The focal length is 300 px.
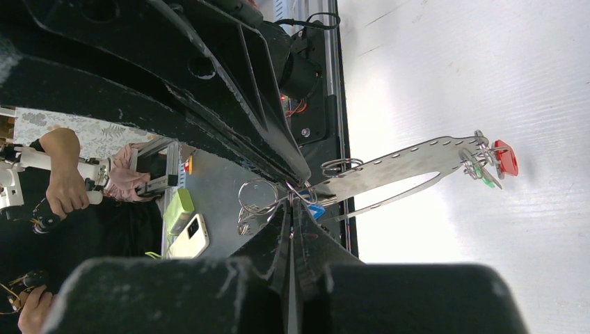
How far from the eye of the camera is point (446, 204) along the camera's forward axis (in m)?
0.31

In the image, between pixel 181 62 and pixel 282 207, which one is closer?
pixel 181 62

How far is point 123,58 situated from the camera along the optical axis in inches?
3.31

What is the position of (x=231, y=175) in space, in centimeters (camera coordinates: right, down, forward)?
(-12.8, 1.2, 60.1)

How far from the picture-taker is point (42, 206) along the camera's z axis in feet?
2.62

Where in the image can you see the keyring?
[410, 159]

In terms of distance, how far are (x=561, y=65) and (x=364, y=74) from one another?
0.21 metres

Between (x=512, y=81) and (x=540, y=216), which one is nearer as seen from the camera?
(x=540, y=216)

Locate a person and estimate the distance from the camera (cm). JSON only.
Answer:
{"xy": [62, 174], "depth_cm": 83.9}

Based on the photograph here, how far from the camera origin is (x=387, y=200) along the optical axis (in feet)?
1.18

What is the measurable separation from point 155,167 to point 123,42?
91.5 cm

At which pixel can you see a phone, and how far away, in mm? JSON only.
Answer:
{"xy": [188, 236], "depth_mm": 672}

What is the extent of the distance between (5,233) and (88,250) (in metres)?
0.20

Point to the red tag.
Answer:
(505, 159)

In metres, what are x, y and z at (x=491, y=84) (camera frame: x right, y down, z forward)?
(0.197, -0.086, 0.299)

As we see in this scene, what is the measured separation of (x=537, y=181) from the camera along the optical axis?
263 mm

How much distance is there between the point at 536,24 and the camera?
0.28 meters

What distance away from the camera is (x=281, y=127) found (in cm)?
15.8

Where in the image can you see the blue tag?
(316, 211)

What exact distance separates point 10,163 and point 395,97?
1.01m

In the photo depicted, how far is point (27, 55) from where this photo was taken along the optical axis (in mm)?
76

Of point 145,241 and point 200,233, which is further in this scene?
point 145,241
